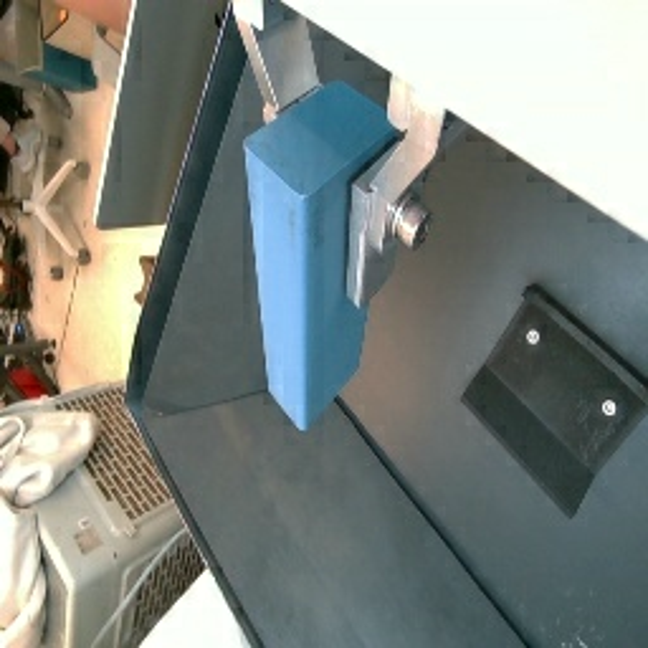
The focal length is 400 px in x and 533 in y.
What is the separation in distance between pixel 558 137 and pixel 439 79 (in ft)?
0.07

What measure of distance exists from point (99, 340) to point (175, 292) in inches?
81.80

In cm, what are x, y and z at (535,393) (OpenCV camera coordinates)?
(21.1, 5.1, 37.9)

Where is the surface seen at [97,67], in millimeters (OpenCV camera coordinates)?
(-1061, -934, 1893)

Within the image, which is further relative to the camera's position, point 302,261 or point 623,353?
point 623,353

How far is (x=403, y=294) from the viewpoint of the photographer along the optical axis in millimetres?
454

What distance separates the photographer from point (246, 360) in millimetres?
503

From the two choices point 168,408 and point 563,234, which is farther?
point 168,408

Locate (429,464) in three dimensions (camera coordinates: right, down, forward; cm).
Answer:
(12.9, 12.1, 45.2)

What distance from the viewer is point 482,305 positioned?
1.336ft

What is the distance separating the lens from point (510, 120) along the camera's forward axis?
2.72 inches

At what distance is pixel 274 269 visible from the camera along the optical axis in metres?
0.13

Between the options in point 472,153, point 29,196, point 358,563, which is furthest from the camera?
point 29,196

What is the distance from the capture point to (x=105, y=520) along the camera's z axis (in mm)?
838

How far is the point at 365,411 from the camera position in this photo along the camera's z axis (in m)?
0.49

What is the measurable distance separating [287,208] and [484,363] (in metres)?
0.35

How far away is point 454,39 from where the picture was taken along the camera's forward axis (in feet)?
0.23

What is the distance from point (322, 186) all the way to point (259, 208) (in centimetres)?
2.4

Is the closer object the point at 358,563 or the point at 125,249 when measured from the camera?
the point at 358,563

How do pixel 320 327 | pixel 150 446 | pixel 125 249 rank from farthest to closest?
pixel 125 249, pixel 150 446, pixel 320 327

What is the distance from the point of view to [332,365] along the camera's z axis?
0.539 feet

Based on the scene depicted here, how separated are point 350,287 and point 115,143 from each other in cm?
34.6

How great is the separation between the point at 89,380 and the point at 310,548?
233.2 cm
